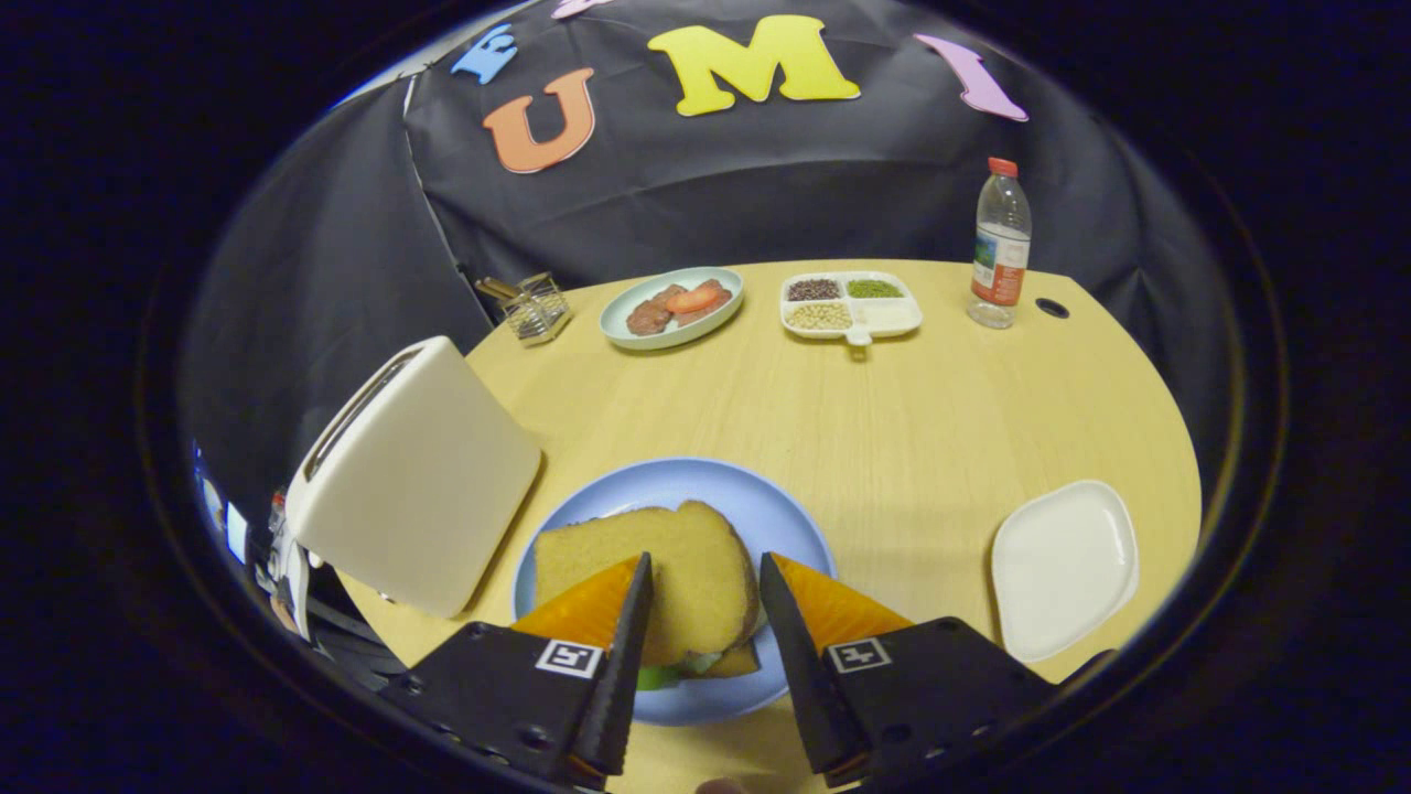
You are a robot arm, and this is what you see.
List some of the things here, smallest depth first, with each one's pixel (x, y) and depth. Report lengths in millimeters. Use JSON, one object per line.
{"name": "blue plate", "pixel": [764, 516], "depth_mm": 207}
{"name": "white divided tray", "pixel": [870, 319], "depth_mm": 353}
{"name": "meat slice", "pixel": [650, 317], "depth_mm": 459}
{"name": "wire basket", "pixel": [540, 311], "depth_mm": 488}

